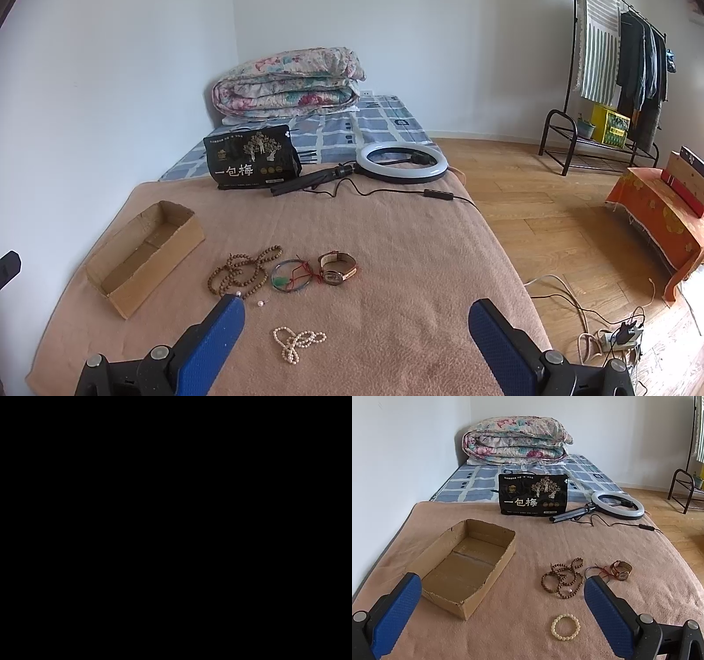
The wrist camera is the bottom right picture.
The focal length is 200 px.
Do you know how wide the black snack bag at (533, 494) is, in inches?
6.0 in
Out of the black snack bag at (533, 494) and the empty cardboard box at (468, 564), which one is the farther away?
the black snack bag
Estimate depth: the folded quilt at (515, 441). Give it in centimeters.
124.2 cm
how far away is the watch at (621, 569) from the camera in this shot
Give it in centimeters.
44.8 cm
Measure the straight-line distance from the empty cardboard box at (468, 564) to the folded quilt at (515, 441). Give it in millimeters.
1000 mm
